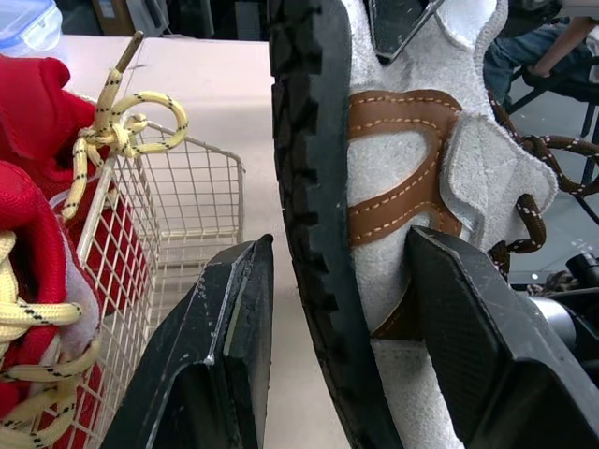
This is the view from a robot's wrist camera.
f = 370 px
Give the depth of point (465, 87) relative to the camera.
0.097m
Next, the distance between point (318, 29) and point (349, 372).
0.079m
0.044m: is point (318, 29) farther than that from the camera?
yes
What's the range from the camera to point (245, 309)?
0.066m
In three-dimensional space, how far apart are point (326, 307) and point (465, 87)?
0.068m
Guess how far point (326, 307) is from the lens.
0.089m
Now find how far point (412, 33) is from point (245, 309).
0.078m
